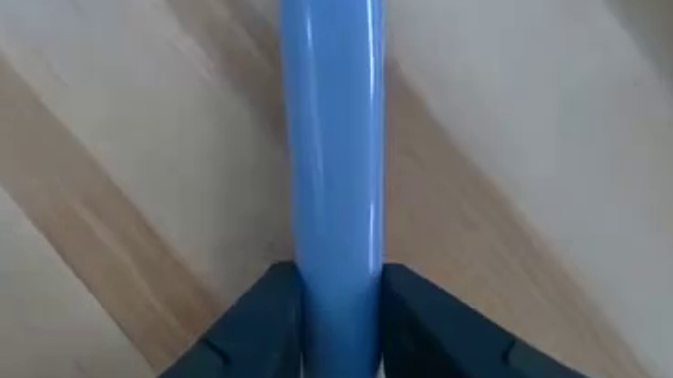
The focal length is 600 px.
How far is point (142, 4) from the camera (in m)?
0.11
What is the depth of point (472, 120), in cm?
11.3
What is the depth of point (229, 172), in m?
0.11
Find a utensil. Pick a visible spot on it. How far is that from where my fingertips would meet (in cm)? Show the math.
Where the fingertips would meet: pixel (347, 287), depth ≈ 10.9 cm
Utensil: pixel (330, 128), depth ≈ 8.9 cm
Forward = object depth - fingertip depth = 8.9 - 10.9 = -2.0 cm
Right of the fingertips ≈ -0.4 cm
Down from the fingertips ≈ -2.7 cm
Distance = sqrt(forward^2 + right^2 + down^2) = sqrt((-2.0)^2 + (-0.4)^2 + (-2.7)^2) = 3.4 cm
